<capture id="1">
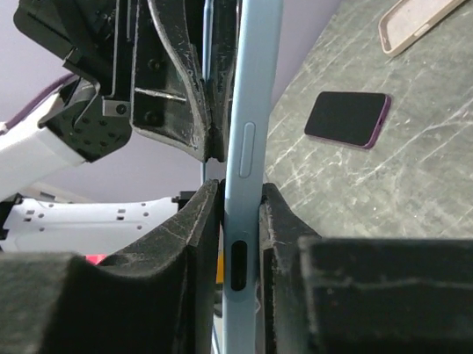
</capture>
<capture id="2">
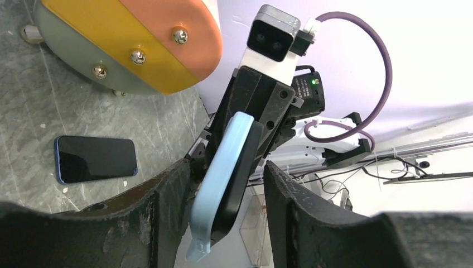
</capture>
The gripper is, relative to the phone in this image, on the right.
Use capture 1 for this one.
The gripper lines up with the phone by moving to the right.
